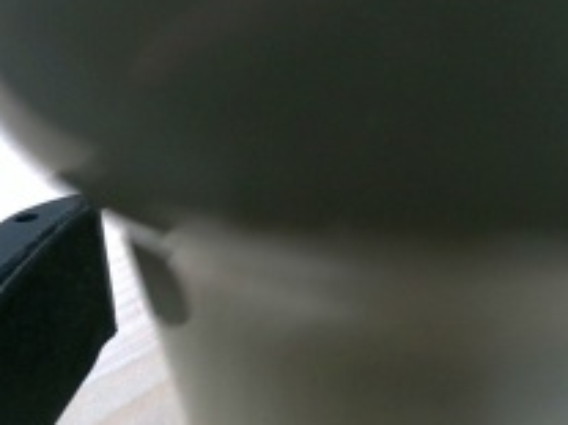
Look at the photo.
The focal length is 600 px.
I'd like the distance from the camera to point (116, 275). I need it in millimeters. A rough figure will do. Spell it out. two hundred sixty-five millimetres
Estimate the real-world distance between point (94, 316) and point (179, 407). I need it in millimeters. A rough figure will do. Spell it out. one hundred twenty-four millimetres
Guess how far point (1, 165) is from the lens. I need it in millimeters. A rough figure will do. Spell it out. three hundred fifty-six millimetres
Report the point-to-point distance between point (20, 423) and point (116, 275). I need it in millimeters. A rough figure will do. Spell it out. one hundred ninety-five millimetres
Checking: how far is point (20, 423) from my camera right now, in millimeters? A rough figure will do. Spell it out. seventy-five millimetres
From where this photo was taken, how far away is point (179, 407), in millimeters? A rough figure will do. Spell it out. two hundred four millimetres
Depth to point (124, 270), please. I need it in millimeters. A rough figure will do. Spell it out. two hundred sixty-seven millimetres
